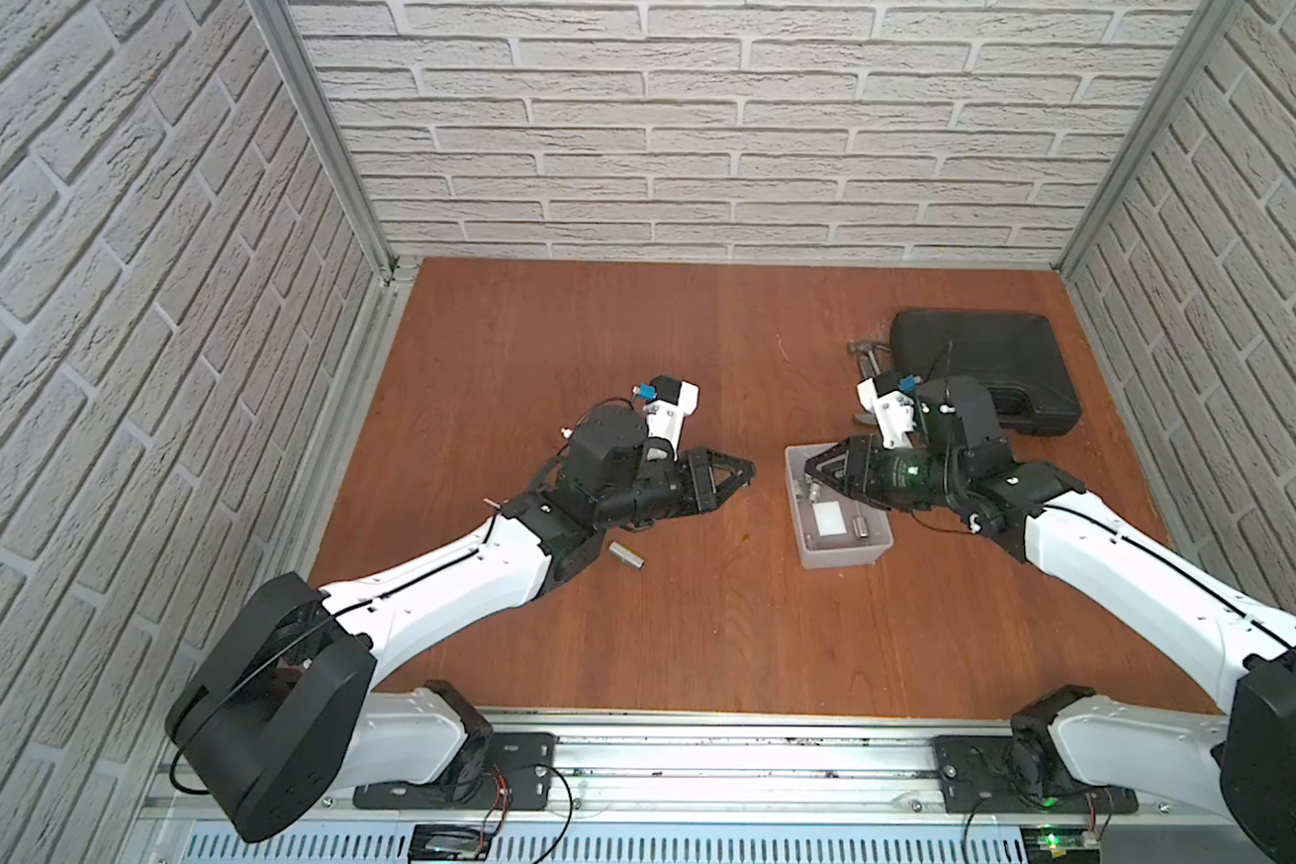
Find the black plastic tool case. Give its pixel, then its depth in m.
(931, 348), 1.067 m
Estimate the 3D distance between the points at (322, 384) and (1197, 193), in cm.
127.1
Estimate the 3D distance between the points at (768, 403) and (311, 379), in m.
0.67
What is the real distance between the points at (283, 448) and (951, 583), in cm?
89.9
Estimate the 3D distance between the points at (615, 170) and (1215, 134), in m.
0.82
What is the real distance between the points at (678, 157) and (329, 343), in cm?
60.8
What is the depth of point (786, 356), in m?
1.11
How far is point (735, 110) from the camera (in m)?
1.04
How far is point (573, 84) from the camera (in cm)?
101.5
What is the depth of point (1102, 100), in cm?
102.5
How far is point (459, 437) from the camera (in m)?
1.01
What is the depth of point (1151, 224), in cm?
105.3
